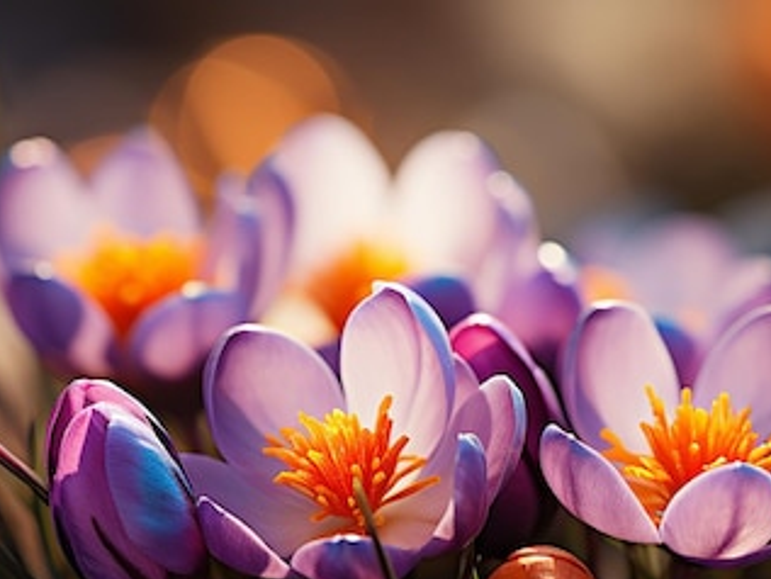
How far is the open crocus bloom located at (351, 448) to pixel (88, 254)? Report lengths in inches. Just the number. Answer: 4.5
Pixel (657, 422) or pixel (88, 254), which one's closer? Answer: pixel (657, 422)
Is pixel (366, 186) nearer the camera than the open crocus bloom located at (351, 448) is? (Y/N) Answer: N
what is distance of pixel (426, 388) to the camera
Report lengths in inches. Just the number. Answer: 13.9
